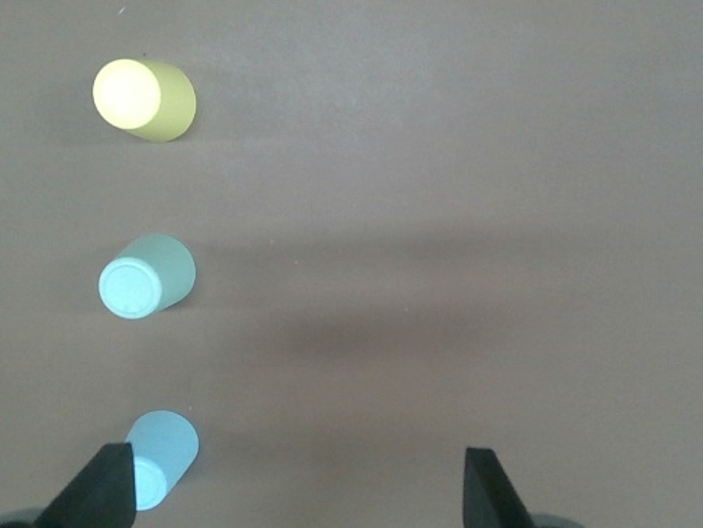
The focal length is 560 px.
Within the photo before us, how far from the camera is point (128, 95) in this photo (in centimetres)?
45.8

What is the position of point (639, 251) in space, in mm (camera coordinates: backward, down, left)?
(-573, -13, -293)

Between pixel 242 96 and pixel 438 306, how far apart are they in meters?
0.29

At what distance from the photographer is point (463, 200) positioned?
22.06 inches

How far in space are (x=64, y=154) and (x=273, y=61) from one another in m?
0.23

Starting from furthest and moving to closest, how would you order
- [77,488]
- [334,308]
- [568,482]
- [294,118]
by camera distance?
1. [568,482]
2. [334,308]
3. [294,118]
4. [77,488]

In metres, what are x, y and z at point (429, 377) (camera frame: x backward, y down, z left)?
(-0.595, 0.120, -0.082)

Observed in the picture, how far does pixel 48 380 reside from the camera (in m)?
0.59

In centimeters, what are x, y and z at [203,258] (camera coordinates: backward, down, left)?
(-56.8, -0.5, 15.1)

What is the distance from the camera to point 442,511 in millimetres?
625

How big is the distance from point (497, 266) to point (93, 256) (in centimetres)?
41.2

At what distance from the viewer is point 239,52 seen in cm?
53.0

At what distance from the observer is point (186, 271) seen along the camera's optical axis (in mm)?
548

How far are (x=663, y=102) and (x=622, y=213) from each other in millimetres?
113

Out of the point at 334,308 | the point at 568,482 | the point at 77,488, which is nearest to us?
the point at 77,488

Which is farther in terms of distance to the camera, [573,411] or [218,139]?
[573,411]

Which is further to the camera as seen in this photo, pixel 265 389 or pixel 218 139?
pixel 265 389

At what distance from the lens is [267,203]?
558 millimetres

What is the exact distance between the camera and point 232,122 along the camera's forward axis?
54.3 centimetres

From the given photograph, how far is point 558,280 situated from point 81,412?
20.58 inches

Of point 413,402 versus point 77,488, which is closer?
point 77,488

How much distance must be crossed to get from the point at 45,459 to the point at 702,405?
714 millimetres

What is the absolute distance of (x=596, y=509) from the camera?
62.7 cm
